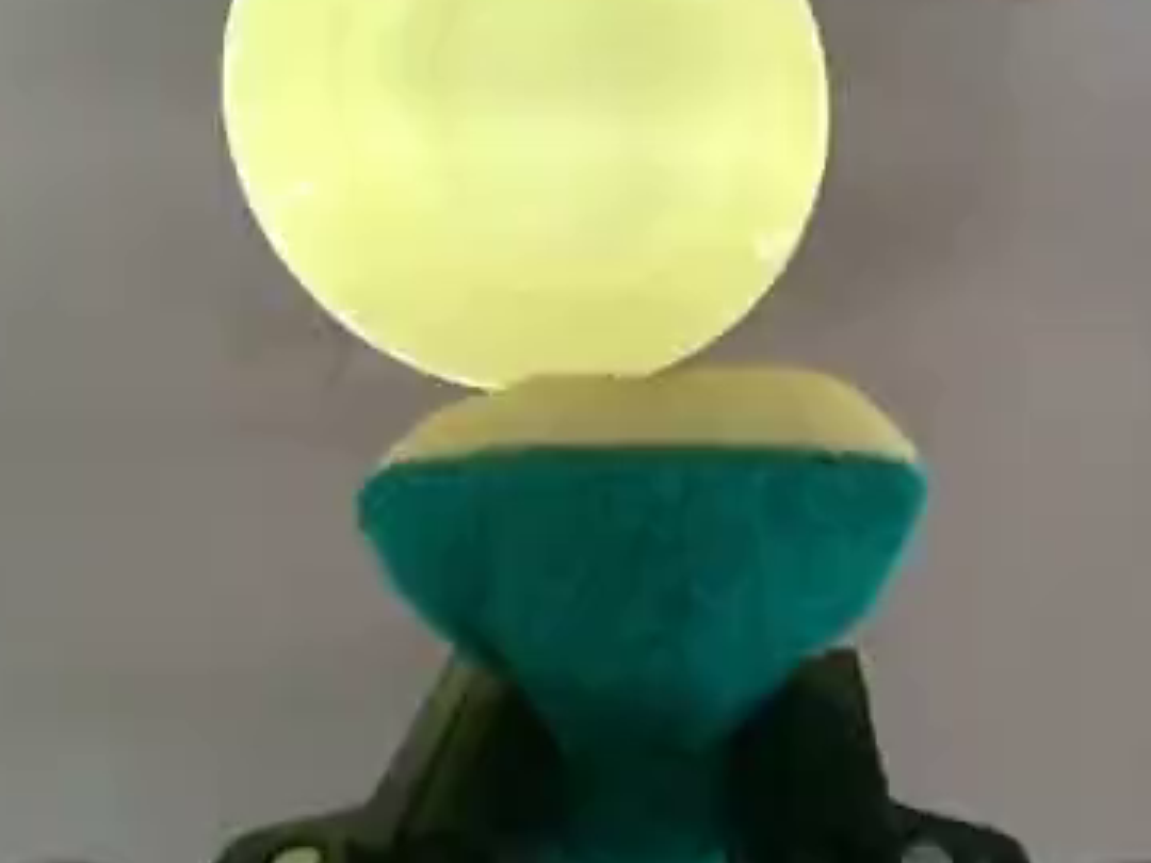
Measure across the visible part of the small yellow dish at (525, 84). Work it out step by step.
Physical span ≈ 12.1 cm
Opposite edges: (224, 119), (822, 59)
Apparent span = √((822 - 224)² + (119 - 59)²) = 601 px
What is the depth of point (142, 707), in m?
0.348
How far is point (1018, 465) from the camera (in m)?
0.325
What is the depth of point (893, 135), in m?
0.295
